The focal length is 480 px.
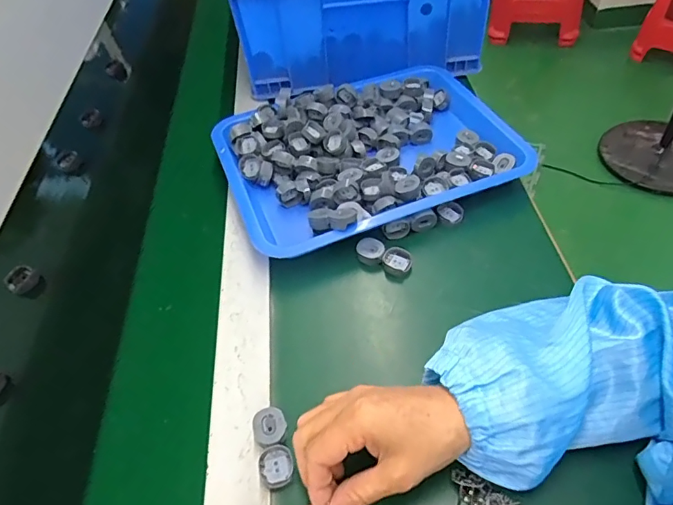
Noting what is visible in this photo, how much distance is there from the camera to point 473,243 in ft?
1.635

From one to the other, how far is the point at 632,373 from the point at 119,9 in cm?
143.4

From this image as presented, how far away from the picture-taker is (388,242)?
0.495 m

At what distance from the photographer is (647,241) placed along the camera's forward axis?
1.579 meters

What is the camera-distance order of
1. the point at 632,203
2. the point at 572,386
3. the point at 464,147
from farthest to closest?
1. the point at 632,203
2. the point at 464,147
3. the point at 572,386

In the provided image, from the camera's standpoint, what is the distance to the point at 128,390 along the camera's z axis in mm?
440

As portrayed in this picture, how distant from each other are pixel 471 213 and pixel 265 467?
323 millimetres

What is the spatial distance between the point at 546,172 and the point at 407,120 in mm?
1076

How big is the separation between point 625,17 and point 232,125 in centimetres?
208.1

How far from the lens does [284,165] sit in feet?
1.847

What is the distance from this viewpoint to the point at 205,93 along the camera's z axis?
0.724m

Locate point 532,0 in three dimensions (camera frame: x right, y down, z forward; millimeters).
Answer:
(789, -1017, 1893)

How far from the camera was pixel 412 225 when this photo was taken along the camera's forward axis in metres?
0.510

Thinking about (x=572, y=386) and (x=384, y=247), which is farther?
(x=384, y=247)

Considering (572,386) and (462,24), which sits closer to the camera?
(572,386)

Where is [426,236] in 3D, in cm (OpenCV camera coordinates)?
(9.5, -1.7, 50.4)

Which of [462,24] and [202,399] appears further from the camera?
[462,24]

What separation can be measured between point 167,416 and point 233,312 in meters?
0.106

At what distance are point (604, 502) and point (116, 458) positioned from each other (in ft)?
1.240

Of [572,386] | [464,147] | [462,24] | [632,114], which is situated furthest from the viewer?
[632,114]

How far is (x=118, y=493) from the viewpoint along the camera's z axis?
1.236 ft

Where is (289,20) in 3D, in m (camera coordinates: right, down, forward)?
(-0.060, -0.299, 0.629)

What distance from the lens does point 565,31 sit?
207.5 cm
